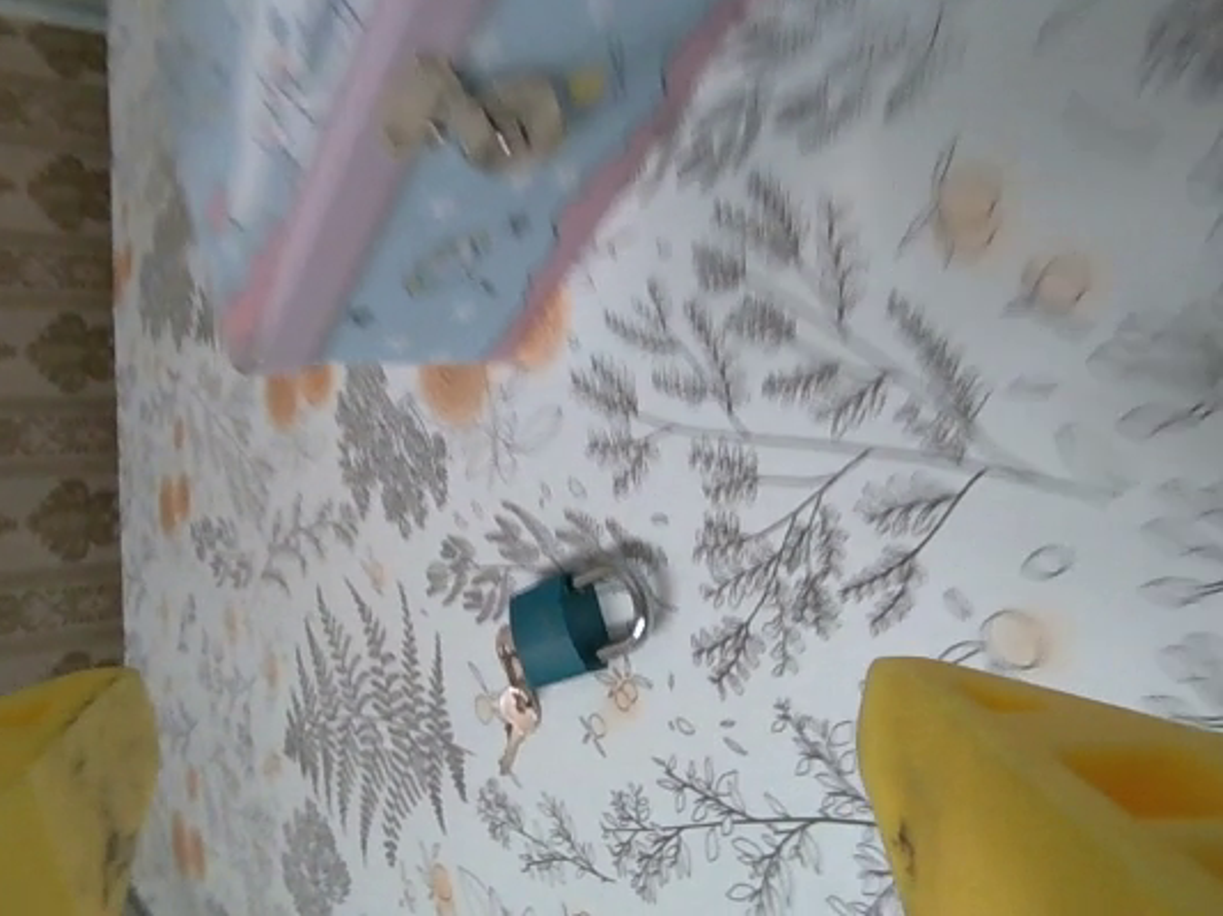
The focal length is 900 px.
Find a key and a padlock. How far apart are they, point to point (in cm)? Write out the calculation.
Key: pixel (517, 703), depth ~ 24.5 cm
Padlock: pixel (563, 639), depth ~ 21.1 cm
Offset across the image ~ 3.0 cm
Depth offset = 24.5 - 21.1 = 3.4 cm
Distance = sqrt(offset across the image**2 + depth offset**2) = sqrt(3.0**2 + 3.4**2) = 4.5 cm
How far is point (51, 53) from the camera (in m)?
0.79
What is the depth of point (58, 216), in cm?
77.3
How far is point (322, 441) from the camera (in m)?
0.36
